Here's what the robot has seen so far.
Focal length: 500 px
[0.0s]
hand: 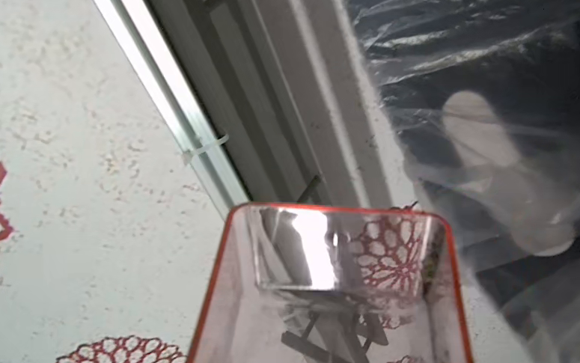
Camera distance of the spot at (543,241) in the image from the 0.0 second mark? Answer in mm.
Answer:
183 mm.
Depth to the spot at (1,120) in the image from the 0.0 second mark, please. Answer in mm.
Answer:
403 mm.
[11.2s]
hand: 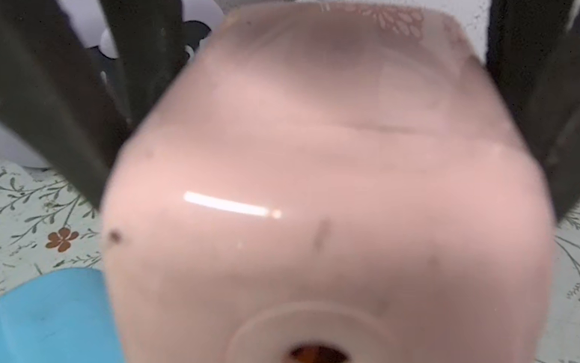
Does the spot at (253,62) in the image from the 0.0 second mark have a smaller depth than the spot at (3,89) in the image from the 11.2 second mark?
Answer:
No.
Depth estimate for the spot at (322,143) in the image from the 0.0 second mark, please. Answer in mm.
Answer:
499 mm.
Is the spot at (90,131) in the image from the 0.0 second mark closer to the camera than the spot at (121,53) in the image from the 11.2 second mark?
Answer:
No.
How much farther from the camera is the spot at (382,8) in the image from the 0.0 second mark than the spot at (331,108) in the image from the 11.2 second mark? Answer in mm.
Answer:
164 mm.
